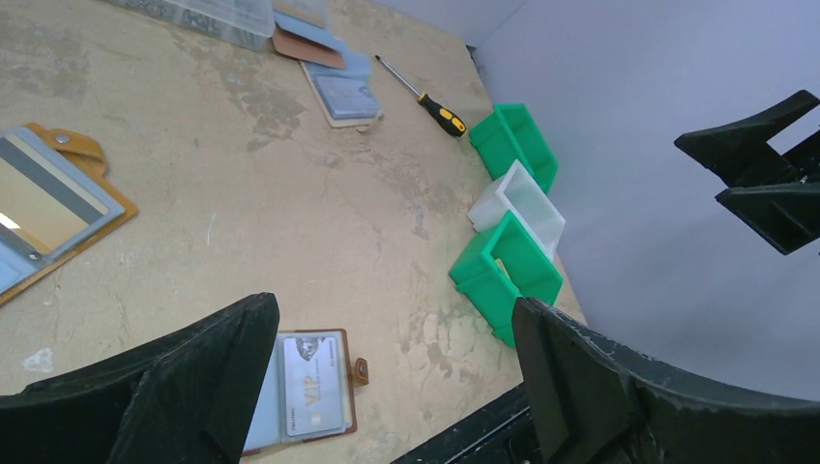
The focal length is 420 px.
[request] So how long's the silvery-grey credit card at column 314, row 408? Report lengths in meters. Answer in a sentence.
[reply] The longest visible dimension of the silvery-grey credit card at column 314, row 408 is 0.088m.
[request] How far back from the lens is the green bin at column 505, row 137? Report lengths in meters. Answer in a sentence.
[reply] The green bin at column 505, row 137 appears at a camera distance of 0.736m.
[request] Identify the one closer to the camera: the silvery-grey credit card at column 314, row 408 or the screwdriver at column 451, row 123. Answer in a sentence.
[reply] Between the silvery-grey credit card at column 314, row 408 and the screwdriver at column 451, row 123, the one more in the foreground is the silvery-grey credit card.
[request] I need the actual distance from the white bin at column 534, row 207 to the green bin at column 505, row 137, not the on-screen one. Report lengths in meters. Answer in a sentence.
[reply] The Euclidean distance from the white bin at column 534, row 207 to the green bin at column 505, row 137 measures 0.133m.
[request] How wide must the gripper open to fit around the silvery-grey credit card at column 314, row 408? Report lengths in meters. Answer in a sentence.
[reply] The silvery-grey credit card at column 314, row 408 has a width of 0.053m.
